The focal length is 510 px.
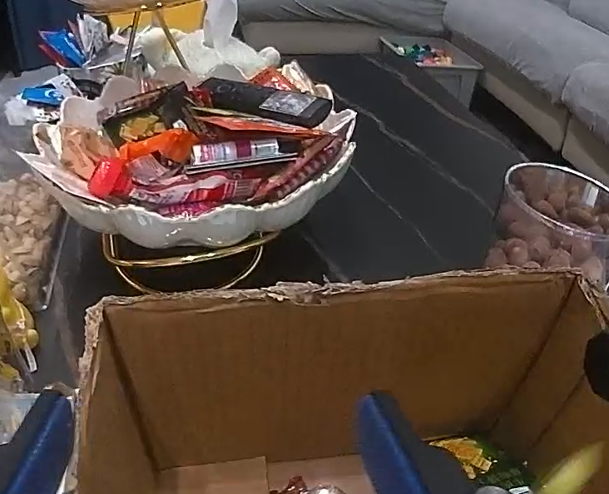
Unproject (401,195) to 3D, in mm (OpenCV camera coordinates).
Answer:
(109, -58, 565)

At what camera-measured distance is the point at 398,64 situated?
93.1 centimetres

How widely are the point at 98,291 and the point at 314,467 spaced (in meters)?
0.246

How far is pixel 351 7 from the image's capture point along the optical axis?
1.658m

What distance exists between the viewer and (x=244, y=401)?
24.9 centimetres

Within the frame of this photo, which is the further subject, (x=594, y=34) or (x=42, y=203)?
(x=594, y=34)

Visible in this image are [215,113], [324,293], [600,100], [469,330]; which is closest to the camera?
[324,293]

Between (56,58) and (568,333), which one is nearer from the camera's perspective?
(568,333)

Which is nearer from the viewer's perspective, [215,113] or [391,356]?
[391,356]

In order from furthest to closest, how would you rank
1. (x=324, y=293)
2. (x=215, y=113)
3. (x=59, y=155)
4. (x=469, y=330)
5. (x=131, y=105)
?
(x=131, y=105), (x=215, y=113), (x=59, y=155), (x=469, y=330), (x=324, y=293)

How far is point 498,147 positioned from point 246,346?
580 mm

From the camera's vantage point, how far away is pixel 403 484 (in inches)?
3.43

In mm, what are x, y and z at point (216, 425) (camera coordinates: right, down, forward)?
(-45, 96, 261)

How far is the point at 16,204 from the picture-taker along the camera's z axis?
0.472m

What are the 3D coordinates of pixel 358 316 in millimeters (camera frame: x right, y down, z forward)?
(24, 30, 222)

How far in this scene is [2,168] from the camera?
400 mm

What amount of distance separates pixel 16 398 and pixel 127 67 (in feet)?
1.831

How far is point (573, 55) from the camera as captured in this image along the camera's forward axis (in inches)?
45.23

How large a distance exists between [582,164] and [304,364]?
1.211 m

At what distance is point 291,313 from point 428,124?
57.9 cm

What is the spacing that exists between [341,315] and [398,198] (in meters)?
0.359

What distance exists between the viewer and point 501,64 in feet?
4.717

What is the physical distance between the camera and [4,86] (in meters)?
1.980
